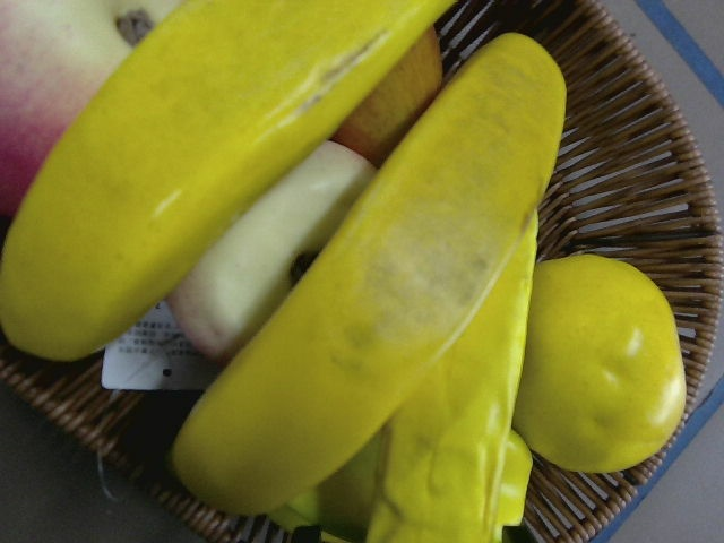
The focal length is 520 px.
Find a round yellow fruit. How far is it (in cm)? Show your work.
Pixel: (602, 395)
Edges: (590, 471), (620, 262)
Size in the image = √((620 − 590)² + (471 − 262)²) = 211 px
Real size ≈ 7.2 cm
Depth = focal length × real size / size in the image = 520 × 7.2 / 211 = 17.7 cm
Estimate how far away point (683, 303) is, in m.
0.213
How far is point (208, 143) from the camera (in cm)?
10.4
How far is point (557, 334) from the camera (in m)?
0.169
